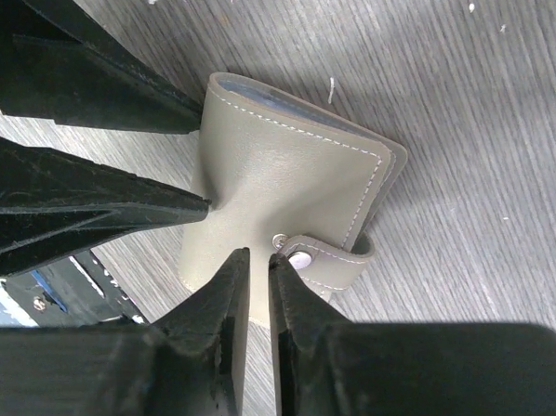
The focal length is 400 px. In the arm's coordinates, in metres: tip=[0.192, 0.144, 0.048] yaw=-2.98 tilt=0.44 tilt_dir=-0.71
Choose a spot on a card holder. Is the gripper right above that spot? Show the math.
Card holder: at (285, 179)
Spot straight below the gripper: (267, 241)
Error right in the image ≈ 0.007 m
Error up in the image ≈ 0.029 m
Image right, in the arm's axes = (cos(yaw), sin(yaw)) = (cos(-2.98), sin(-2.98)) = (-0.987, -0.161)
Image up, in the arm's axes = (-sin(yaw), cos(yaw)) = (0.161, -0.987)
Move = error right · image right + error up · image up = 0.007 · (-0.987, -0.161) + 0.029 · (0.161, -0.987) = (-0.002, -0.030) m
New position = tip + move = (0.192, 0.144) + (-0.002, -0.030) = (0.190, 0.114) m
Distance to move = √((-0.002)² + (-0.030)²) = 0.030 m
Lined up (within 0.02 m)? 0.030 ≥ 0.02, so no
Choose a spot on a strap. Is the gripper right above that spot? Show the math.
Strap: at (337, 263)
Spot straight below the gripper: (267, 241)
Error right in the image ≈ 0.028 m
Error up in the image ≈ -0.004 m
Image right, in the arm's axes = (cos(yaw), sin(yaw)) = (cos(-2.98), sin(-2.98)) = (-0.987, -0.161)
Image up, in the arm's axes = (-sin(yaw), cos(yaw)) = (0.161, -0.987)
Move = error right · image right + error up · image up = 0.028 · (-0.987, -0.161) + (-0.004) · (0.161, -0.987) = (-0.028, -0.001) m
New position = tip + move = (0.192, 0.144) + (-0.028, -0.001) = (0.164, 0.143) m
Distance to move = √((-0.028)² + (-0.001)²) = 0.028 m
Lined up (within 0.02 m)? 0.028 ≥ 0.02, so no
